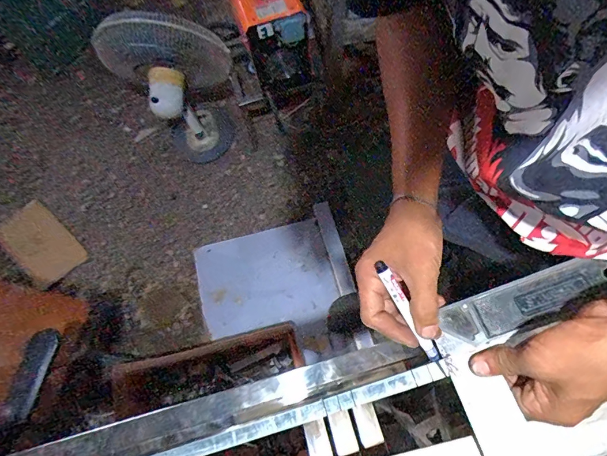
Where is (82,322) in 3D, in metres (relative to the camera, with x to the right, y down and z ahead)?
(-0.724, 0.309, 1.215)

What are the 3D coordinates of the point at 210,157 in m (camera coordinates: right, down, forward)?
(-0.387, -0.292, 1.544)

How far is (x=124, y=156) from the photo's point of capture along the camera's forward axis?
155.3cm

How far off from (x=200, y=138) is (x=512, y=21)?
143.4 centimetres

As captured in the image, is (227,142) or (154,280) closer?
(154,280)

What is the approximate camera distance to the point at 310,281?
1327mm

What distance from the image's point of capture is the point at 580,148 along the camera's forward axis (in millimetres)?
242

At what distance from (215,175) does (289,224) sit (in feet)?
1.24

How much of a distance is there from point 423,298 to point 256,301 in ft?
3.39

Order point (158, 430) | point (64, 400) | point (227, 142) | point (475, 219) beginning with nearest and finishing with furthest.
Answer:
point (158, 430)
point (475, 219)
point (64, 400)
point (227, 142)

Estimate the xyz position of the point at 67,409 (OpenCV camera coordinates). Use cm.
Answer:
(-64.6, 49.7, 101.7)

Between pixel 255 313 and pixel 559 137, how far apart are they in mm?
1118

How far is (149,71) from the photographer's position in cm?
120.6

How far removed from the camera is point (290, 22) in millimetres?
1118

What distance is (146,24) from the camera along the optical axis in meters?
1.02

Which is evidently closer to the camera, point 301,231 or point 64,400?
point 64,400

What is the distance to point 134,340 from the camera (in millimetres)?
1241

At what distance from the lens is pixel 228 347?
114.7 cm

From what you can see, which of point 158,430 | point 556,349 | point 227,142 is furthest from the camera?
point 227,142

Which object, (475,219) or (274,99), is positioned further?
(274,99)

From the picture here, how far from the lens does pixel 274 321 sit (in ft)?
4.12

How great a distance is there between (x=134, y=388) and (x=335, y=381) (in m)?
0.90

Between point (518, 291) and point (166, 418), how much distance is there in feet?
1.28
